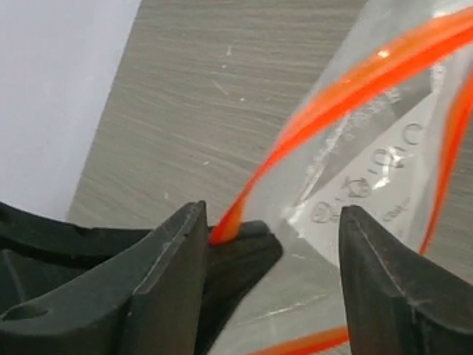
Measured from the fingertips, the bag near (x=383, y=69) is 63 millimeters away.
